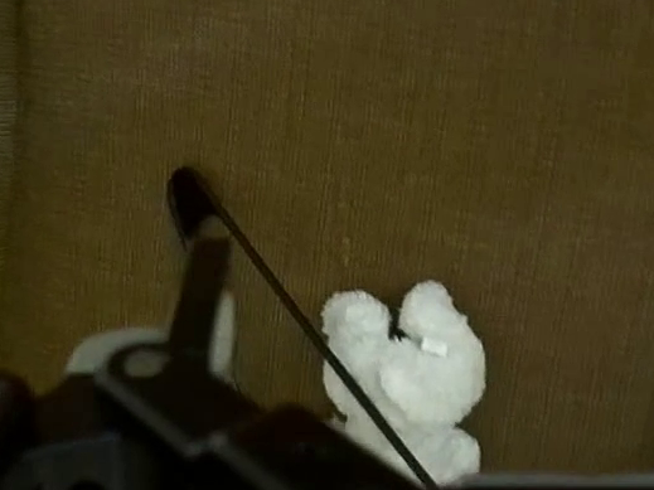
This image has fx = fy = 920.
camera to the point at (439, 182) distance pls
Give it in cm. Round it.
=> 61 centimetres
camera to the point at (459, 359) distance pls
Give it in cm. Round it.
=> 58 centimetres
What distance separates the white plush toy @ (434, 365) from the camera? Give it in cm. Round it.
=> 57 centimetres
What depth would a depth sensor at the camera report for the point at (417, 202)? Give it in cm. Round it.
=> 61 centimetres
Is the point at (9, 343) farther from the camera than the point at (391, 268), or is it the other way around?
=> the point at (9, 343)
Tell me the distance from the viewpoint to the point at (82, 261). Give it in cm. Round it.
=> 71 centimetres
